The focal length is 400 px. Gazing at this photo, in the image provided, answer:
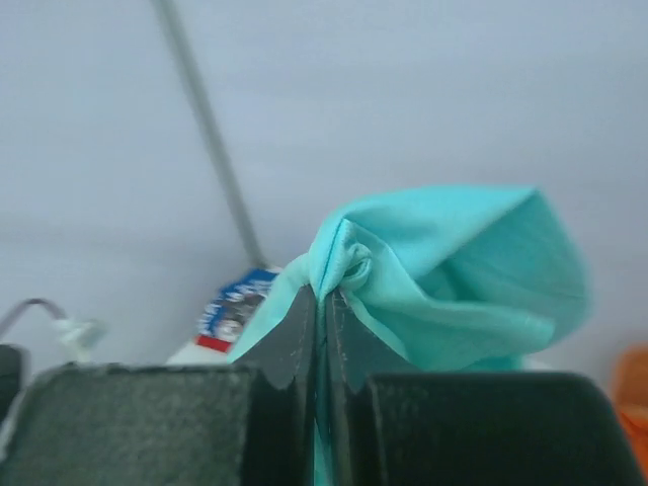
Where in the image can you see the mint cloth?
(456,273)

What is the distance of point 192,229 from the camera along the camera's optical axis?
1.009m

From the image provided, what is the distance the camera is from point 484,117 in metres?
0.593

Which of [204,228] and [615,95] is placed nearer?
[615,95]

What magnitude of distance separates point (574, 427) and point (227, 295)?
3.540 ft

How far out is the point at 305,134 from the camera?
84.3cm

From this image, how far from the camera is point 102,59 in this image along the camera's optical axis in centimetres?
75.0

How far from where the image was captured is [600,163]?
53.1 centimetres

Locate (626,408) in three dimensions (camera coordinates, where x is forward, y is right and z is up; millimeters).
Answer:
(606, 466, -248)

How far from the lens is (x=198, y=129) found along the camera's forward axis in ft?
3.118

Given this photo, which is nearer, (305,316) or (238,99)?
(305,316)

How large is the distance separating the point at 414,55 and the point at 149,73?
56.0 centimetres

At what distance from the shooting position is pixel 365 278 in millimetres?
151

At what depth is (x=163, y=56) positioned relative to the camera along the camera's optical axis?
840 mm

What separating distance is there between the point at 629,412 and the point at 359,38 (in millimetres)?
725

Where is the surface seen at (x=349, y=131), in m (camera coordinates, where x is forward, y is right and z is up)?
(0.764, 0.048, 0.227)

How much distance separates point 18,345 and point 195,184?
49.7 cm
